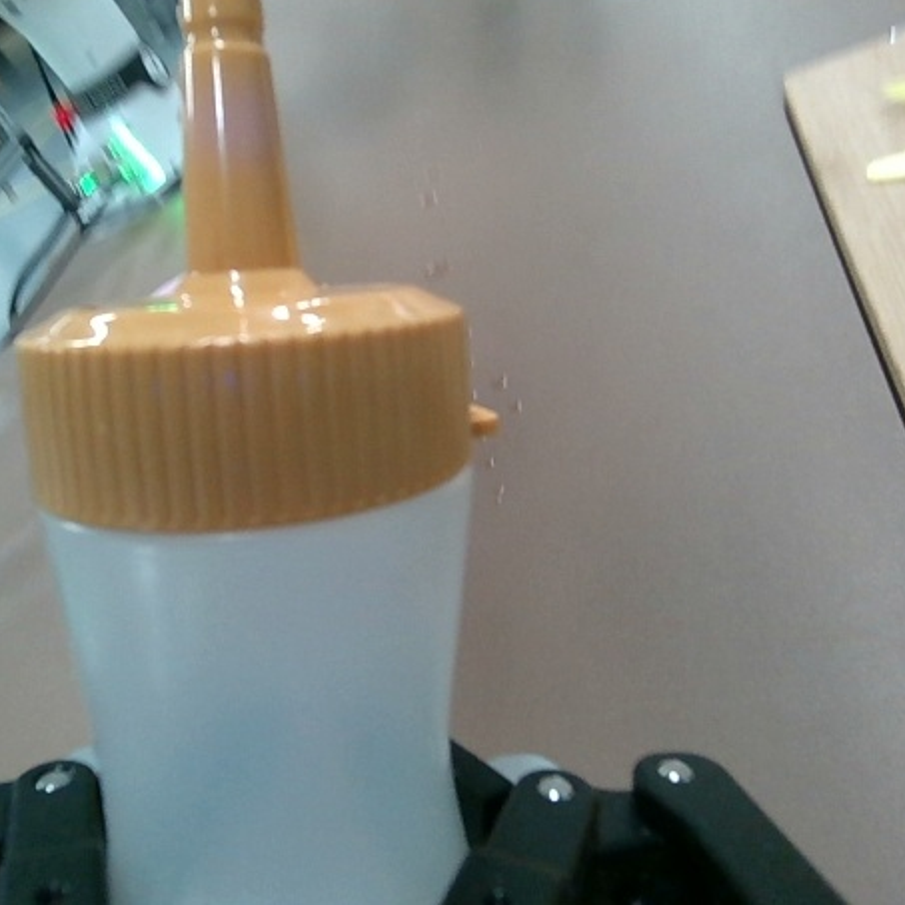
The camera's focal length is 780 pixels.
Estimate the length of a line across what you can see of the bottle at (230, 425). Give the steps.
Actual size ≈ 5.3 cm
Edge pixels: (26, 425), (470, 425)
Size in the image = 470 - 26 = 444 px
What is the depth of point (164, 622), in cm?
8.5
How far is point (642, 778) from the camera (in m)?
0.105
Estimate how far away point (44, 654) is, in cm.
52.4
